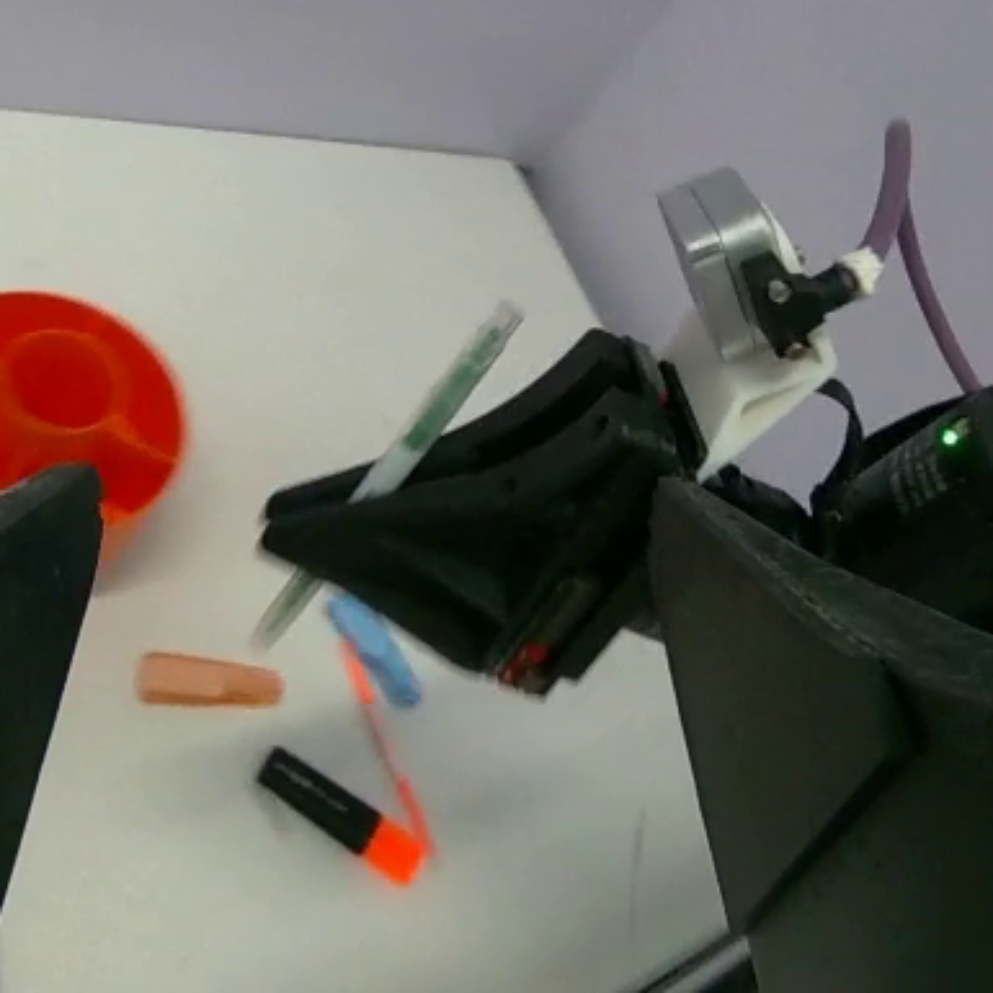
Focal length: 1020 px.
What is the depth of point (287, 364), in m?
0.754
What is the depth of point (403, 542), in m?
0.307
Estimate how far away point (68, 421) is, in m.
0.548
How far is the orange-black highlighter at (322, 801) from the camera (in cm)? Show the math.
Physical size ≈ 10.9 cm
Endpoints: (263, 760), (420, 870)
Apparent size = √((420 − 263)² + (870 − 760)²) = 192 px
Depth = focal length × physical size / apparent size = 1020 × 10.9 / 192 = 57.9 cm
